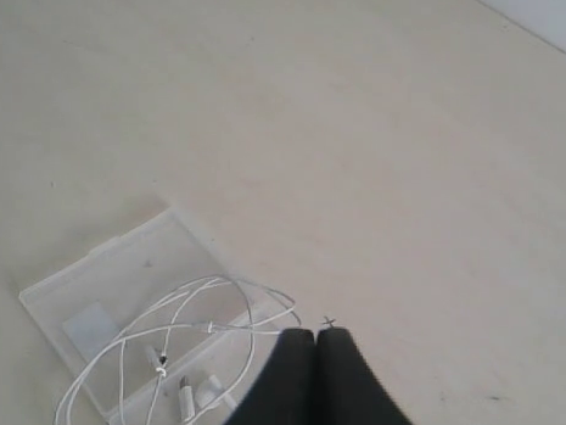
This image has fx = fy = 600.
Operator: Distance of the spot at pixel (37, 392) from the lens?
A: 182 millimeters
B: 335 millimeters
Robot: B
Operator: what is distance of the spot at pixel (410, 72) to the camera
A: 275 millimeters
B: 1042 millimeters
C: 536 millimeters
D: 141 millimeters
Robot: C
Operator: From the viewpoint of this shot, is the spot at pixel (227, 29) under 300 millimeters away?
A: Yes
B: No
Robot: B
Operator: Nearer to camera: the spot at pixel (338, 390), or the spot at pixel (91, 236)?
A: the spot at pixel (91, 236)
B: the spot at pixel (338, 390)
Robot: B
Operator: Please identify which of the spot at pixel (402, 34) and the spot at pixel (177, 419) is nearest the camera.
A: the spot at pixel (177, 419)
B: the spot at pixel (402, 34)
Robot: A
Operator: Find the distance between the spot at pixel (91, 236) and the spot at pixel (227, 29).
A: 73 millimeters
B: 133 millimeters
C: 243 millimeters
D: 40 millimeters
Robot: C
